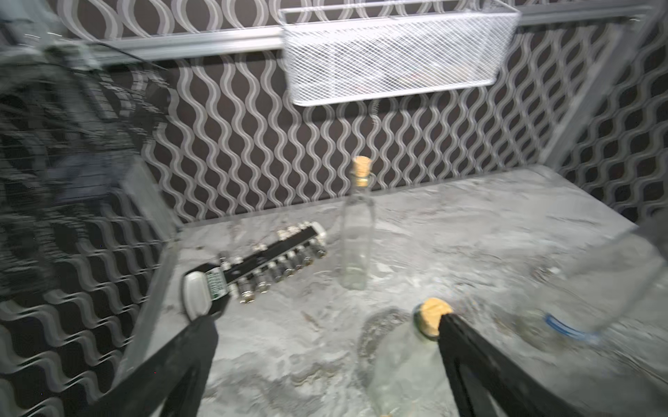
* **the tall corked bottle seen at (358,216) depth along approach from the fingertips:** 245 mm.
* **fingertip-to-tall corked bottle seen at (358,216) lateral offset:** 45 mm to the right.
